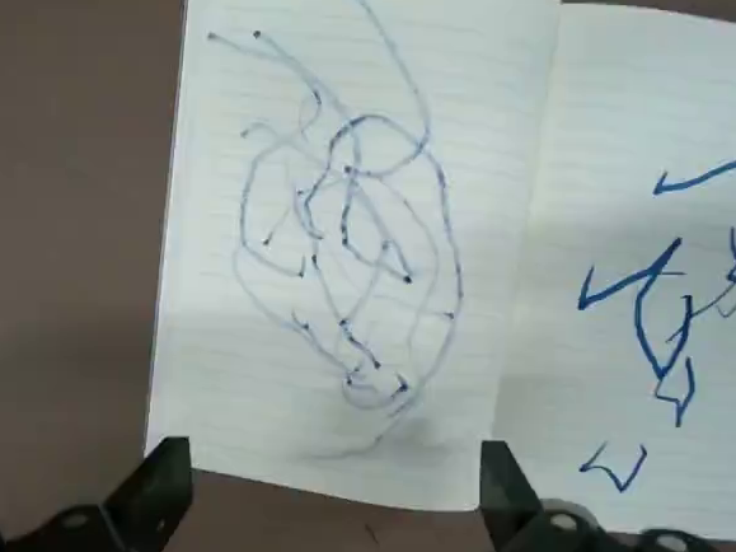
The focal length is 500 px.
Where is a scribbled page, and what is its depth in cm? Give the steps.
Pixel: (634, 416)
Edges: (632, 9), (632, 529)
Apparent size = 529 − 9 = 520 px
Physical size ≈ 20.5 cm
Depth = focal length × physical size / apparent size = 500 × 20.5 / 520 = 19.7 cm
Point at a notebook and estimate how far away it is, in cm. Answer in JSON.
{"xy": [468, 200], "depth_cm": 18.8}
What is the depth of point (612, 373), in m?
0.20
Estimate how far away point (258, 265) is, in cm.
19.7
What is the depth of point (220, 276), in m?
0.20
